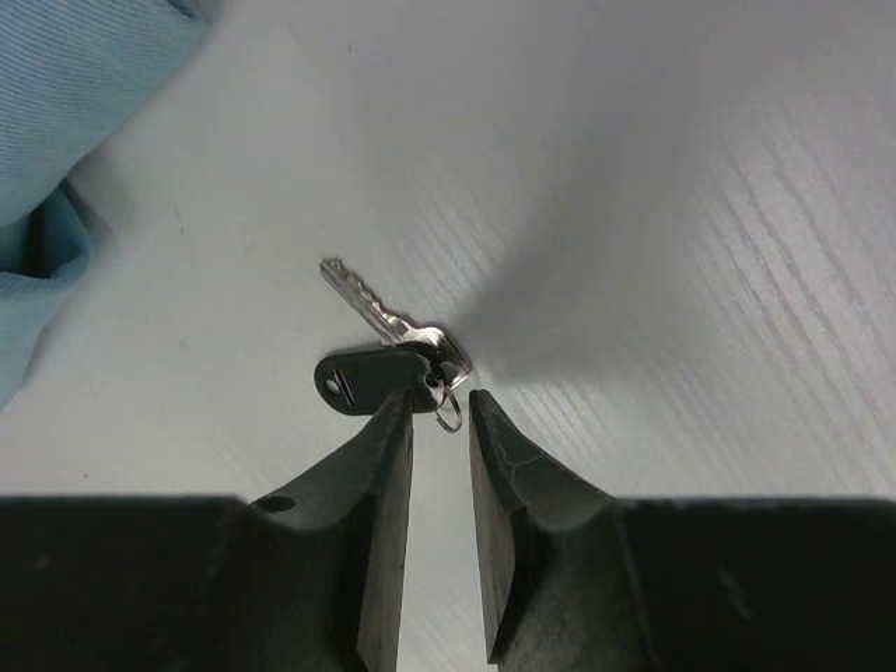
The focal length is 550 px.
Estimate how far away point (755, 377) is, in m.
0.132
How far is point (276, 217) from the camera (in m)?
0.160
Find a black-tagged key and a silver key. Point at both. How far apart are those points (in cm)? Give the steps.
Black-tagged key: at (353, 381), depth ≈ 17.3 cm
Silver key: at (396, 329), depth ≈ 16.2 cm
Offset in the image plane ≈ 2.2 cm
Depth offset = 17.3 - 16.2 = 1.1 cm
Total distance = sqrt(offset in the image plane^2 + depth offset^2) = sqrt(2.2^2 + 1.1^2) = 2.5 cm
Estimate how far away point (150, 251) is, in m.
0.184
